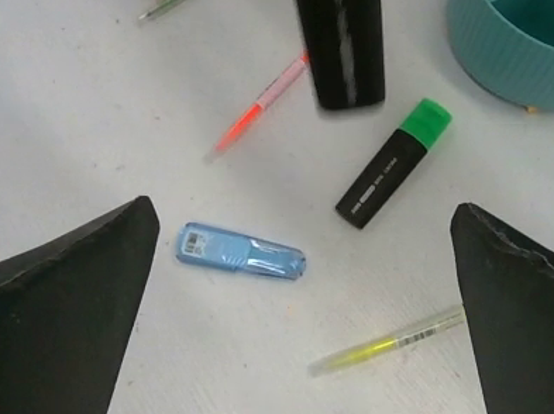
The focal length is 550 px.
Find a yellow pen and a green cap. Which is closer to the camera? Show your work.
Yellow pen: pixel (453, 316), depth ≈ 35.4 cm
Green cap: pixel (427, 121), depth ≈ 39.2 cm
Depths: 35.4 < 39.2
Answer: yellow pen
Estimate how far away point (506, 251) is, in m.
0.108
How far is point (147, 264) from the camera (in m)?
0.148
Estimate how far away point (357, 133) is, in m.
0.404
